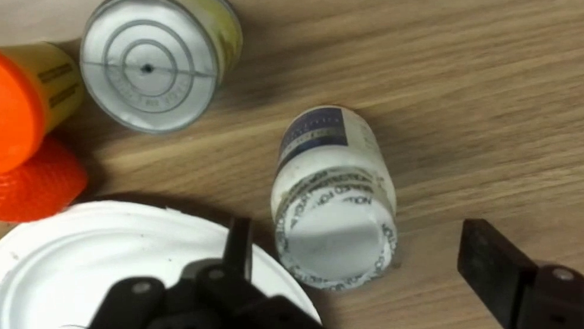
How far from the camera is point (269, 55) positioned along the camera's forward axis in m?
0.201

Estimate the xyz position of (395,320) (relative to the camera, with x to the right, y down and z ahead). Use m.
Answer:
(0.061, 0.093, 0.260)

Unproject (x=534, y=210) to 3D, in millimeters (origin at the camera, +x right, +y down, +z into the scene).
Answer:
(124, 24, 226)

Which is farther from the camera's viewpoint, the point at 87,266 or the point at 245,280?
the point at 87,266

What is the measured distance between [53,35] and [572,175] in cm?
25.8

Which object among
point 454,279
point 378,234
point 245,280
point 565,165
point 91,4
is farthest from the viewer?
point 454,279

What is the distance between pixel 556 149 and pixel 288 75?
0.132 m

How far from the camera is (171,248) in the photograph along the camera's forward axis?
0.242m

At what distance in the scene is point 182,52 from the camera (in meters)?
0.138

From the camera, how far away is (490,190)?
0.223m

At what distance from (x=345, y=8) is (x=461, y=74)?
6.0cm

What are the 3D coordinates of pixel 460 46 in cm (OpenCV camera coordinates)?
(7.4, -5.2, 19.6)

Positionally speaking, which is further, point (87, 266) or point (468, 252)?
point (87, 266)

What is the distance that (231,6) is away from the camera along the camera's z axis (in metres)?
0.194

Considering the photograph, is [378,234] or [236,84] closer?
[378,234]

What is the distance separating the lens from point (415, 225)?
9.18 inches

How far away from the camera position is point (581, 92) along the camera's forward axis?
0.662ft

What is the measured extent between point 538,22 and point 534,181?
0.076 meters

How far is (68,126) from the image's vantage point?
219 mm

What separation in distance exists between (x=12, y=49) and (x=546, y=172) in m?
0.246

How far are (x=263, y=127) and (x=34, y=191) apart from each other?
0.355 ft

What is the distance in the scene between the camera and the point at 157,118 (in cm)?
14.8

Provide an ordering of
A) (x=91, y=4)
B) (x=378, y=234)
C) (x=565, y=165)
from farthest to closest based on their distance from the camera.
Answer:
(x=565, y=165), (x=91, y=4), (x=378, y=234)
